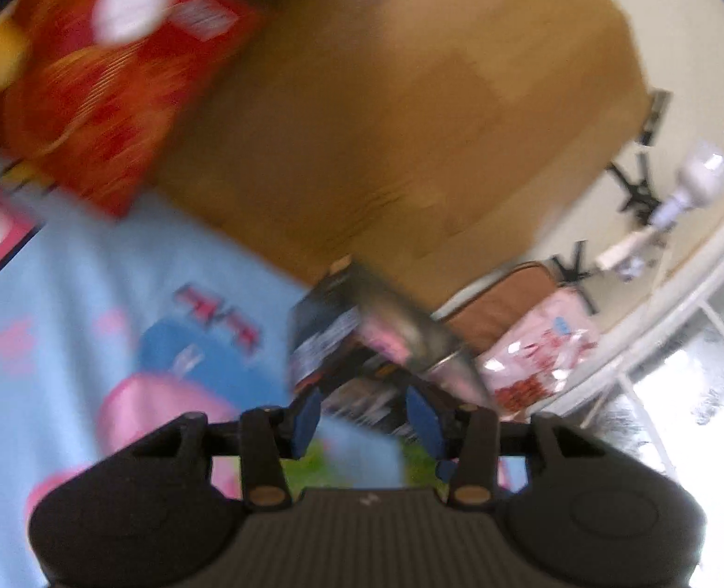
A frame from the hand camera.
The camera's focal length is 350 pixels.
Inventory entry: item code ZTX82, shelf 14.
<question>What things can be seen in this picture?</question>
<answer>Gripper, printed blue cloth, dark box-like item, brown panel, red bag, pinkish bag, window</answer>
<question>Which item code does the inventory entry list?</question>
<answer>The item code listed is ZTX82.</answer>
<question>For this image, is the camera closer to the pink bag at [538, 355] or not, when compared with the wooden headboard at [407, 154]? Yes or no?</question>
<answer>No.</answer>
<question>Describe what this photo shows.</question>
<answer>A black two-fingered gripper reaches over a light blue cloth with colorful prints. A dark box-like item sits ahead of it, beside a large brown panel, with a red bag and a clear, pinkish bag nearby. The view is tilted and a bit blurry, with a bright window on the right.</answer>
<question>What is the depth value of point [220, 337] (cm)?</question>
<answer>24.1 centimetres.</answer>
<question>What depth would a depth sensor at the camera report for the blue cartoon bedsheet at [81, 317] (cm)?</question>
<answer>15.7 centimetres.</answer>
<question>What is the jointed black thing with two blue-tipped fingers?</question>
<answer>A robot gripper</answer>
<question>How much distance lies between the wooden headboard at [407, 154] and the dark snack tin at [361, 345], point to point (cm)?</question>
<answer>21.7 centimetres.</answer>
